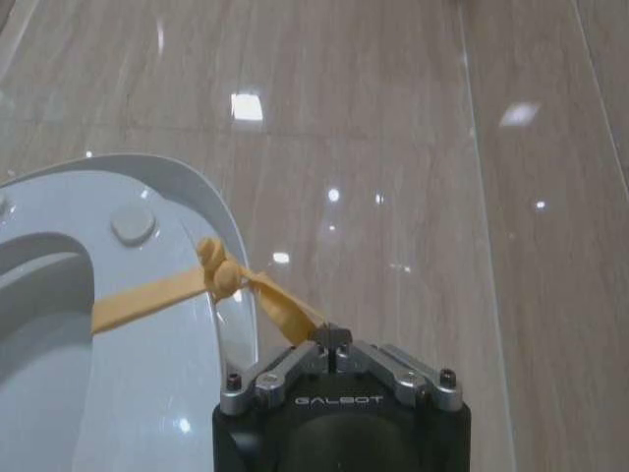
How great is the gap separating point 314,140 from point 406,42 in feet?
1.179

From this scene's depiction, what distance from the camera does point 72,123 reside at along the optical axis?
32.60 inches

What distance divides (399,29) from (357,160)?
1.196 ft

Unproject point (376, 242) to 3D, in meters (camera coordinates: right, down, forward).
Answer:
(0.128, 0.004, 0.691)

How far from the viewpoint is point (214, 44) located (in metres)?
0.897

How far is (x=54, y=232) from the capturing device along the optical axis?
316 millimetres

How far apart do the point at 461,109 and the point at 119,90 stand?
91.0 centimetres

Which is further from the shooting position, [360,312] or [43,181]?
[360,312]

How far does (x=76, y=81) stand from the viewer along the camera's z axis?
875mm

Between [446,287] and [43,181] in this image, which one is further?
[446,287]

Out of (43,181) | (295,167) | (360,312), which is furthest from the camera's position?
(295,167)

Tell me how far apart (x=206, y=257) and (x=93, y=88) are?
91.0 centimetres

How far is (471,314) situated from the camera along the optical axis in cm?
63.8

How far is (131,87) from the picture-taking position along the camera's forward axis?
86.3 cm

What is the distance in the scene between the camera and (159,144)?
2.600 feet

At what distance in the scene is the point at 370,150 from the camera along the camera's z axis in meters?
0.770

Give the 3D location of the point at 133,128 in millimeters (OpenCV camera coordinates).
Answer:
(-478, -216, 818)

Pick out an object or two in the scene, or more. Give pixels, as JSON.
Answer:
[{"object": "strap", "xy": [158, 292]}, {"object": "lid", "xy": [188, 187]}]
